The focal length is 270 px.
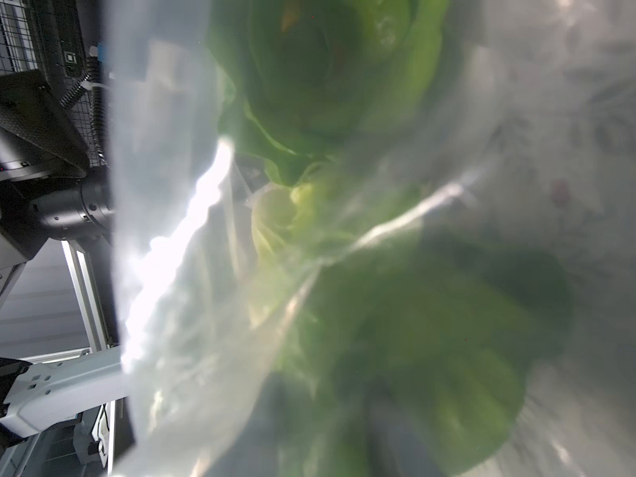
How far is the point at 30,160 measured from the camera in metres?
0.19

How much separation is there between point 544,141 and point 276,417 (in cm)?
13.1

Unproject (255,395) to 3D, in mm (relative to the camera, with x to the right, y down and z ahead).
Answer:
(-39, 92, 171)

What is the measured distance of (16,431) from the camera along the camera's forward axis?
0.32 meters

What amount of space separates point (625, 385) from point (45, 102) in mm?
335

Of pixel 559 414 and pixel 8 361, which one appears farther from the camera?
pixel 8 361

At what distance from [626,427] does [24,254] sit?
0.36 meters

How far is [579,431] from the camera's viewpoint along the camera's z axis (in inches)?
3.42

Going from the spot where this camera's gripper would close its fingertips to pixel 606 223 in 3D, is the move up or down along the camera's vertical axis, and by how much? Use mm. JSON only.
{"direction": "up", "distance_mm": 53}

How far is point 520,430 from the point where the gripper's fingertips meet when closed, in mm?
80

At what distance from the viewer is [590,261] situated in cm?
8.1

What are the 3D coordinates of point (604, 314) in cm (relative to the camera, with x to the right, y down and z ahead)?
(8.7, 2.1, 7.9)

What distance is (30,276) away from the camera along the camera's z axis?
541 millimetres

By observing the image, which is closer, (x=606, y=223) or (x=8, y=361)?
(x=606, y=223)

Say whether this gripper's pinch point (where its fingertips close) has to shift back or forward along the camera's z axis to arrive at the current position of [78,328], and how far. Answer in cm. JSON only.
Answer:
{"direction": "forward", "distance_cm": 51.8}

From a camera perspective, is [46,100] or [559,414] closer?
[559,414]

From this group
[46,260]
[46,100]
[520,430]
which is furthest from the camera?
[46,260]

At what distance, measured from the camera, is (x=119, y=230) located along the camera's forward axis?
231mm

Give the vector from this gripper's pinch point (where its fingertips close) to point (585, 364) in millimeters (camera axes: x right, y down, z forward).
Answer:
(83, -11, -12)

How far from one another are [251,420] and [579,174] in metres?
0.12

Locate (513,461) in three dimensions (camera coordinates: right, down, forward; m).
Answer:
(0.080, 0.084, 0.107)

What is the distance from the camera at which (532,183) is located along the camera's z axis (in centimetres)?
9.3

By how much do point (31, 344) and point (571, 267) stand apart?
89.6cm

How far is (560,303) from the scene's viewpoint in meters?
0.09

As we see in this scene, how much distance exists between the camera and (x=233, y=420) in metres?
0.19

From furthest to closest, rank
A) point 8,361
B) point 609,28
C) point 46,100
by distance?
point 8,361
point 46,100
point 609,28
